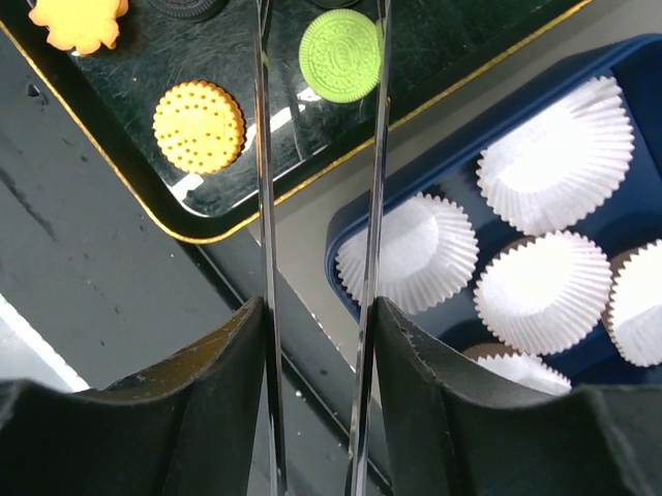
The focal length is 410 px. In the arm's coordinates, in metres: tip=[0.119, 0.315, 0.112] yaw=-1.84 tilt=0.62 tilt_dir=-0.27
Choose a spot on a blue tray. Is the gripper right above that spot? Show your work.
Blue tray: pixel (626, 222)
Going straight down, the gripper lands at: (321, 267)
Error right in the image ≈ 0.182 m
Error up in the image ≈ 0.016 m
Image right, in the arm's axes = (cos(yaw), sin(yaw)) = (cos(-1.84), sin(-1.84)) = (-0.266, -0.964)
Image up, in the arm's axes = (-sin(yaw), cos(yaw)) = (0.964, -0.266)
Move = error right × image right + error up × image up = 0.182 × (-0.266, -0.964) + 0.016 × (0.964, -0.266) = (-0.033, -0.180) m
Target = tip + move = (0.119, 0.315) + (-0.033, -0.180) = (0.086, 0.135) m
Length of the move = √((-0.033)² + (-0.180)²) = 0.183 m
Lined up (within 0.02 m)? 0.183 ≥ 0.02, so no
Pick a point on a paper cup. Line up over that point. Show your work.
Paper cup: pixel (554, 169)
Going straight down, the gripper lands at: (321, 267)
Error right in the image ≈ 0.123 m
Error up in the image ≈ 0.047 m
Image right, in the arm's axes = (cos(yaw), sin(yaw)) = (cos(-1.84), sin(-1.84)) = (-0.266, -0.964)
Image up, in the arm's axes = (-sin(yaw), cos(yaw)) = (0.964, -0.266)
Move = error right × image right + error up × image up = 0.123 × (-0.266, -0.964) + 0.047 × (0.964, -0.266) = (0.013, -0.131) m
Target = tip + move = (0.119, 0.315) + (0.013, -0.131) = (0.132, 0.184) m
Length of the move = √(0.013² + (-0.131)²) = 0.132 m
Lined up already (within 0.02 m)? 0.132 ≥ 0.02, so no
